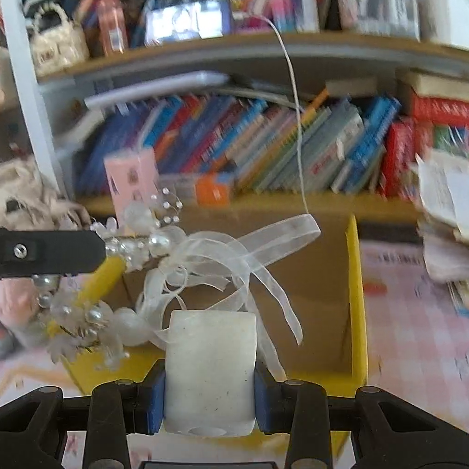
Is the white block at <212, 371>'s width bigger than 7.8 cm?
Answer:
no
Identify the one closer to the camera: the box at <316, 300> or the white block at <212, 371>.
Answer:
The closer one is the white block.
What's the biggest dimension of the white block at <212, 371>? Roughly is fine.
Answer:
2 in end to end.
